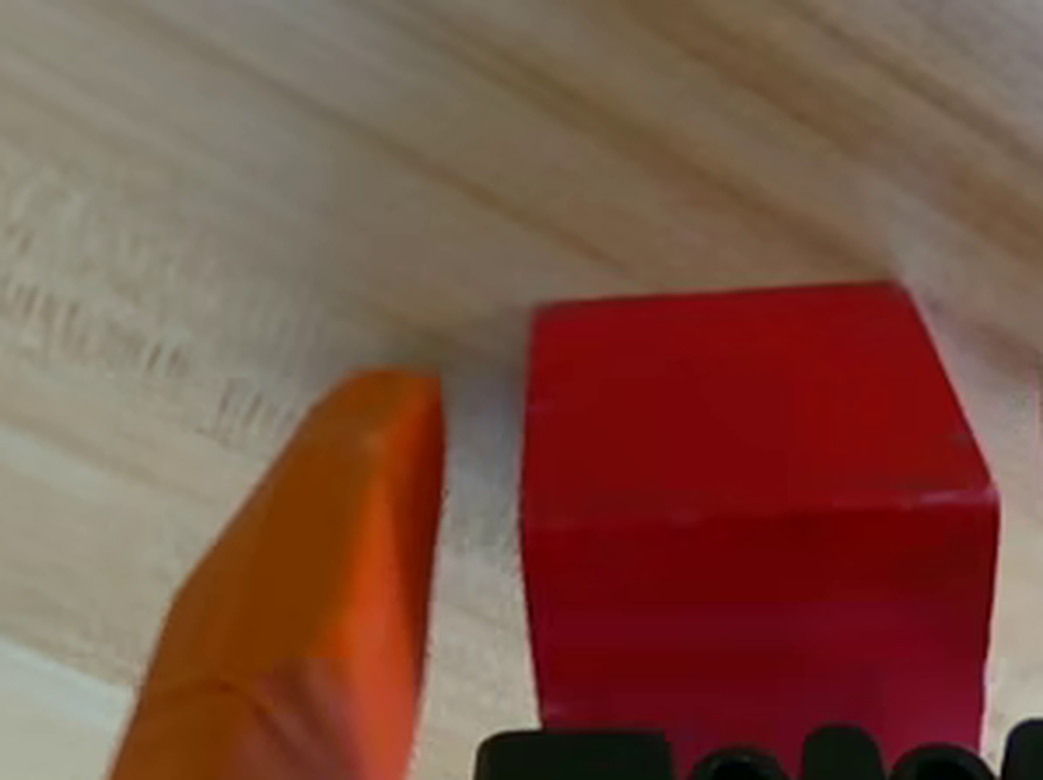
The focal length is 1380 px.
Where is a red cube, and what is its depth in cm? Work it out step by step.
Pixel: (761, 505)
Edges: (522, 545), (997, 514)
Size in the image = sqrt((997 - 522)^2 + (545 - 514)^2) = 476 px
Physical size: about 3.9 cm
Distance from the camera = focal length * physical size / size in the image = 1380 * 3.9 / 476 = 11.3 cm
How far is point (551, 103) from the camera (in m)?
0.137
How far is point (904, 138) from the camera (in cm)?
14.1
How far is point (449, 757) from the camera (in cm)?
17.7
